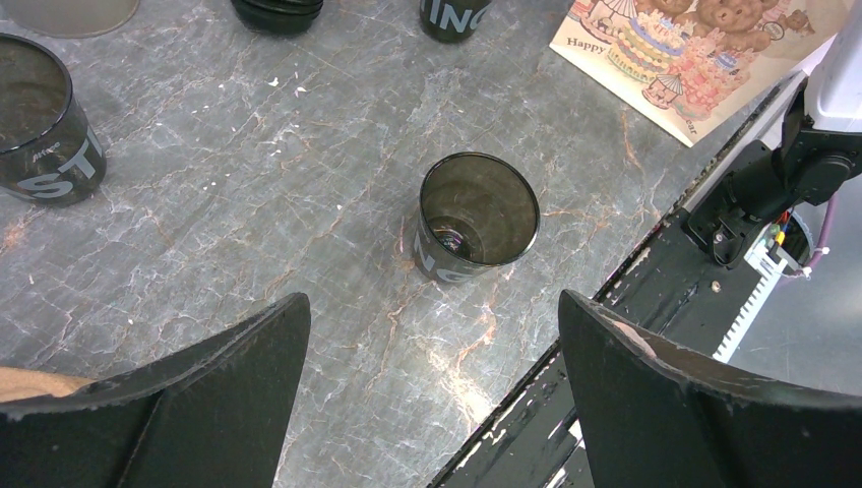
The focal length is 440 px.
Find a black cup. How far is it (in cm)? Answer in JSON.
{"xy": [52, 162], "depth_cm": 27.5}
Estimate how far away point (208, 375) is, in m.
0.083
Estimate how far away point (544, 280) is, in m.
0.407
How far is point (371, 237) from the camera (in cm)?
37.9
